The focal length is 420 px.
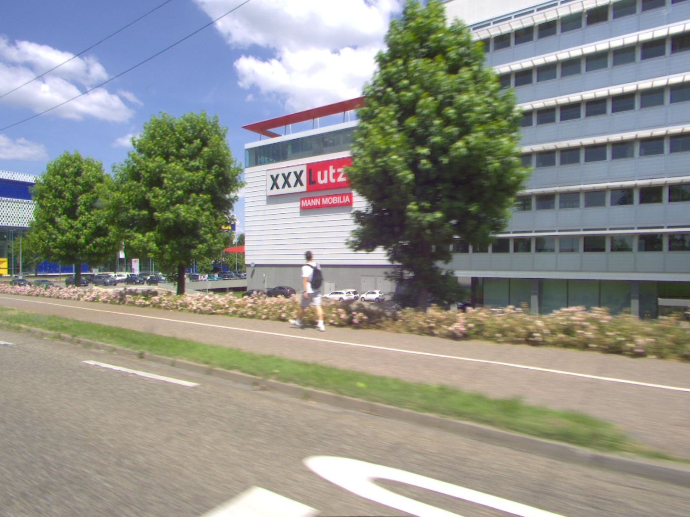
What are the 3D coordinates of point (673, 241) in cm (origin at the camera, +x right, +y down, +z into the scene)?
(2357, -119, 2945)

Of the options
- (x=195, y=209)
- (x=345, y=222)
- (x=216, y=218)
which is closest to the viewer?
(x=195, y=209)

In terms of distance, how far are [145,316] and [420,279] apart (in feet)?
28.1

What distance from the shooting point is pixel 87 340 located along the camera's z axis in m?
8.84

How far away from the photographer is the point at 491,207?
366 inches

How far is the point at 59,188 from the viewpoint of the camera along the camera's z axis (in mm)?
24837

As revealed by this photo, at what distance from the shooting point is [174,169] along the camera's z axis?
15871 millimetres

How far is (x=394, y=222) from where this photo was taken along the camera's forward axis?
31.8 ft

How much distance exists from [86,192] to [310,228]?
46191 millimetres

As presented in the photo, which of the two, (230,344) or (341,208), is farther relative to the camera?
(341,208)

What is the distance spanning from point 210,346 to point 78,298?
17.7 metres

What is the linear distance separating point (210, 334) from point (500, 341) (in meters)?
6.00

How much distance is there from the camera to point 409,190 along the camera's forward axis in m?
8.62

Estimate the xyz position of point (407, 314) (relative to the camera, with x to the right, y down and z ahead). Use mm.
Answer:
(1443, 1235, 9645)

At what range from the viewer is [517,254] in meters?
35.6

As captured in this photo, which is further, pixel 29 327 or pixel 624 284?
pixel 624 284

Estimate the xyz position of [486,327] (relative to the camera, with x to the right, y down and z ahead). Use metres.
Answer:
(2.77, 1.30, 8.15)

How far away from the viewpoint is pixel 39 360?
7324 mm

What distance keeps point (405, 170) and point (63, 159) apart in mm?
24991

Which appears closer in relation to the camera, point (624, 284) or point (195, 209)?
point (195, 209)

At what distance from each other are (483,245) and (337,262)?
57.6 meters

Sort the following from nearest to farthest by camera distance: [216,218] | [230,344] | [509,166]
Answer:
[230,344], [509,166], [216,218]

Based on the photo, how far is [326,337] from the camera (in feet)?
28.5
